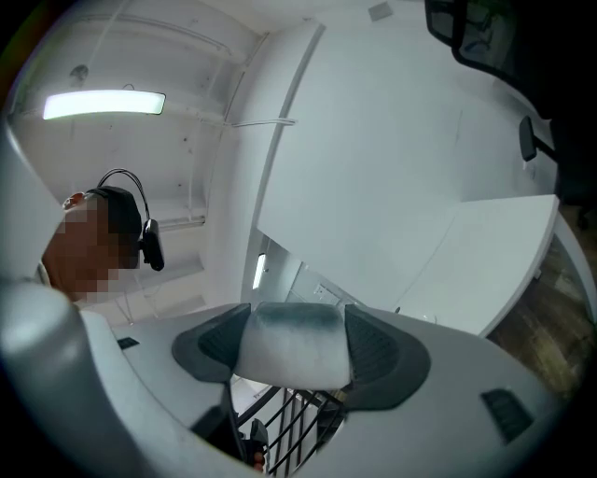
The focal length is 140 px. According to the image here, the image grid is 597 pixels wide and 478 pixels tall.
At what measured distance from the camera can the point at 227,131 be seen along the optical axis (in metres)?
1.339

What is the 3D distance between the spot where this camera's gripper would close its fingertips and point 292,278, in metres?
3.832

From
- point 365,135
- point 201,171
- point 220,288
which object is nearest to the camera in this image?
point 365,135

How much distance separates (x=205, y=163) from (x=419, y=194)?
88.50 inches

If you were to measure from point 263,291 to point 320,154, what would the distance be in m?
4.221

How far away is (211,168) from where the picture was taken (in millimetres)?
1630

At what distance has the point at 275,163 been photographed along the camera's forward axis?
3.549 ft

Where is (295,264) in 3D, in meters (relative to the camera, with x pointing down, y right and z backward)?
(0.738, -0.047, -3.637)

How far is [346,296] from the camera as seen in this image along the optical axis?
3.031 metres

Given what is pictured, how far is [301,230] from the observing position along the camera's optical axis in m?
1.065

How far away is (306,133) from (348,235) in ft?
2.556

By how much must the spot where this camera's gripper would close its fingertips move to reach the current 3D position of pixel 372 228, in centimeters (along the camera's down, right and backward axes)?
(-10.2, 45.2, -66.2)

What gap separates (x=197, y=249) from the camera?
2.306 m

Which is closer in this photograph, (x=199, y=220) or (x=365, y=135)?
(x=365, y=135)

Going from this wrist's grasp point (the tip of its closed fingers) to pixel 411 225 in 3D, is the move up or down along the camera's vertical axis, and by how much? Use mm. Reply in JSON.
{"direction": "up", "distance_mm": 113}

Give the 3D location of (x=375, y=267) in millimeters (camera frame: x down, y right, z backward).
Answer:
(192, 486, -796)

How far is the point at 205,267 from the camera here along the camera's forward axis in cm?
245.3

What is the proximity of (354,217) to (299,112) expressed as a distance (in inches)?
34.84

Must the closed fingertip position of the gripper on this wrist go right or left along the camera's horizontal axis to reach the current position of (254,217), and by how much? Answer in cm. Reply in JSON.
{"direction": "left", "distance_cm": 40.3}

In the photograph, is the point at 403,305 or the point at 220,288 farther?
the point at 220,288

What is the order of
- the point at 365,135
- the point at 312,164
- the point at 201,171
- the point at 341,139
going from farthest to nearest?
1. the point at 201,171
2. the point at 312,164
3. the point at 341,139
4. the point at 365,135

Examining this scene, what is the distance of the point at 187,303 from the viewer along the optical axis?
275.8cm

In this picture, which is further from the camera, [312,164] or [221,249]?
[221,249]

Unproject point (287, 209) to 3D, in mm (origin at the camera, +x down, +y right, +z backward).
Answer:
(-214, -73, -1101)

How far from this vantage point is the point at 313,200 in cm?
95.6

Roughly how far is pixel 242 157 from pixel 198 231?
1569mm

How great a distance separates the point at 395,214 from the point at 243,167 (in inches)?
52.46
